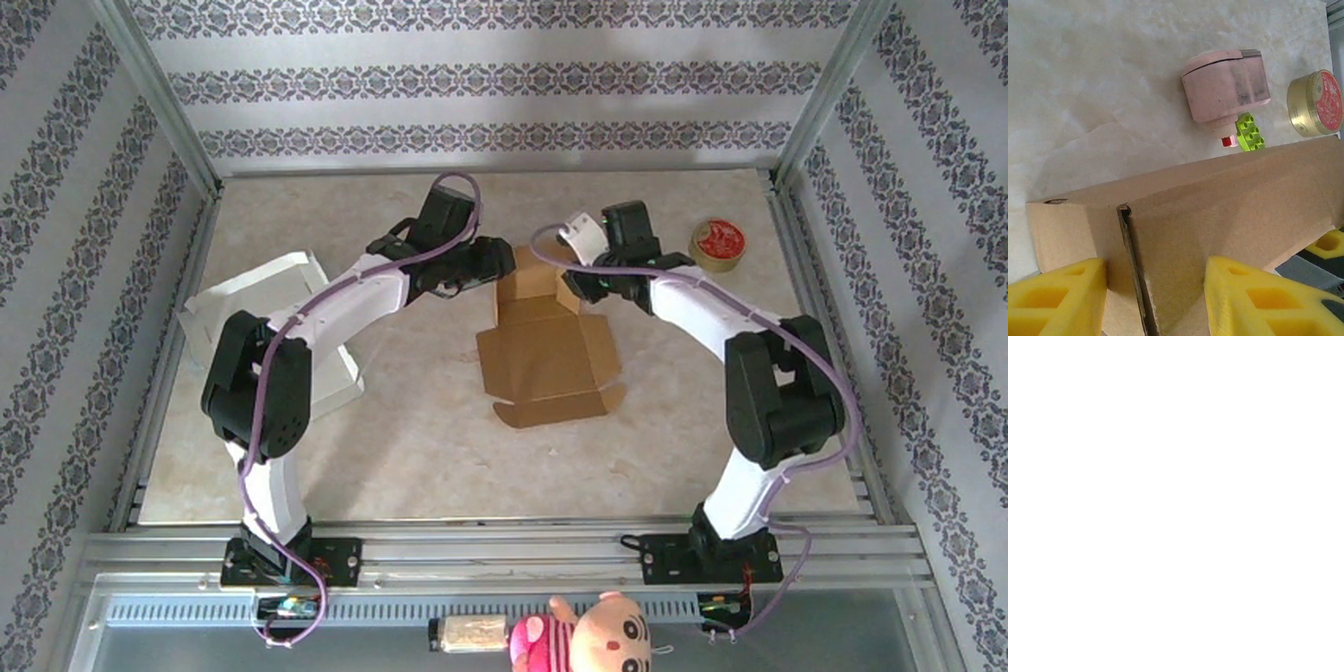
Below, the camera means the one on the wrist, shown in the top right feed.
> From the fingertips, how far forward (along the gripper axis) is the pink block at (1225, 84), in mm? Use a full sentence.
Counting only the direction the gripper points, the pink block at (1225, 84) is ahead of the jaw tips by 198 millimeters.
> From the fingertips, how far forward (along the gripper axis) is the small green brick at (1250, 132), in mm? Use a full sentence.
Counting only the direction the gripper points, the small green brick at (1250, 132) is ahead of the jaw tips by 256 millimeters.
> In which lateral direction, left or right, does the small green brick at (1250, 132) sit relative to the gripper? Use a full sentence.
Relative to the gripper, the small green brick at (1250, 132) is on the right.
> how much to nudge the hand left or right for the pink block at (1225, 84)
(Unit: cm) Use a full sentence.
The horizontal offset in the image from the tool tip to the pink block at (1225, 84) is 6.5 centimeters right.
